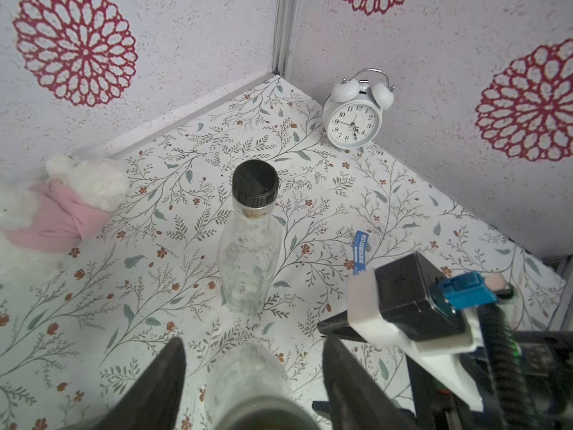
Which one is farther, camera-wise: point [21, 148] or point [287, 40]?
Point [287, 40]
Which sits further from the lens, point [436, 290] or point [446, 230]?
Point [446, 230]
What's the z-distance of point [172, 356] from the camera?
8 cm
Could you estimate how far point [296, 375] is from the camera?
32 cm
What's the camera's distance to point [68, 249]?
32 cm
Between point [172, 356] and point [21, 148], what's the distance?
51 cm
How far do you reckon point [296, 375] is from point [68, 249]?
37 cm
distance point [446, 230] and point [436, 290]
40 cm
